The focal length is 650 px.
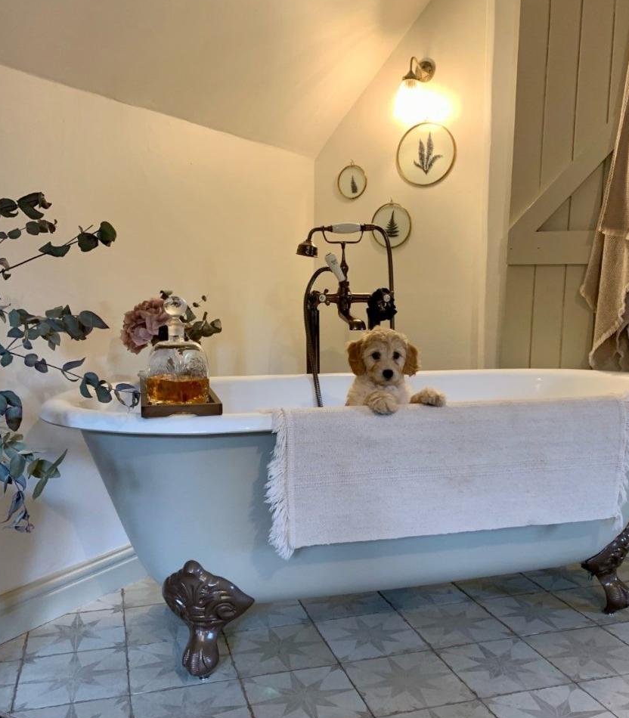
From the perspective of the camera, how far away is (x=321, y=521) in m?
1.46

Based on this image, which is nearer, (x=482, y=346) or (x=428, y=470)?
(x=428, y=470)

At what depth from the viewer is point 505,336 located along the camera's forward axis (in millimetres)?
2458

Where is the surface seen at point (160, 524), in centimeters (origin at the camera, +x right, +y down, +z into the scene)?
(-36, 39, 153)

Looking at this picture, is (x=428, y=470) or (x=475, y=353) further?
(x=475, y=353)

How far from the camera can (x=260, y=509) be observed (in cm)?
152

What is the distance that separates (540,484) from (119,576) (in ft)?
4.31

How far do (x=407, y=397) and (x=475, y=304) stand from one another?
41.7 inches

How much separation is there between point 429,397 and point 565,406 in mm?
341

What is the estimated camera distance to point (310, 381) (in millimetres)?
2161

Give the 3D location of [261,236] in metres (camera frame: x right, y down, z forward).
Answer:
(-0.21, -0.49, 2.62)

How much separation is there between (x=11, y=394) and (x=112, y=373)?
85 cm

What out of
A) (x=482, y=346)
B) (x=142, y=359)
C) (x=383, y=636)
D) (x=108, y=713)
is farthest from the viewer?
(x=482, y=346)

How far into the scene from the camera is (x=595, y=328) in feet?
7.48

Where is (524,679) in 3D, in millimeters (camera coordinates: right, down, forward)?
(503, 767, 1562)

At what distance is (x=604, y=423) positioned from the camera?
1.61 metres

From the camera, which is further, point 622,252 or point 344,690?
point 622,252

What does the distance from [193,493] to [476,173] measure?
176 cm

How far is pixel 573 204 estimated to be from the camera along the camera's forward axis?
2.33m

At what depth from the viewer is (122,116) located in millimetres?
2006

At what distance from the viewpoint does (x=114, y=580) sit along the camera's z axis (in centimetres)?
205

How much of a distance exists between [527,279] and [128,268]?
4.64 feet

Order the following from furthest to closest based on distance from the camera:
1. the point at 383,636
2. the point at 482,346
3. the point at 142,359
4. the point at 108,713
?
the point at 482,346 → the point at 142,359 → the point at 383,636 → the point at 108,713
